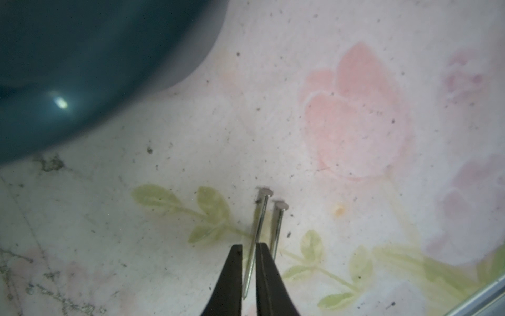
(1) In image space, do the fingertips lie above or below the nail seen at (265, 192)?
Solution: In the shot, the fingertips are below the nail seen at (265, 192).
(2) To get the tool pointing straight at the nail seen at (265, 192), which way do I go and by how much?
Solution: About 8 mm to the right and 30 mm up.
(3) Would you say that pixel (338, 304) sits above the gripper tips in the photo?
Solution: No.
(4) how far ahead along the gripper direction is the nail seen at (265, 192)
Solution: Something like 12 mm.
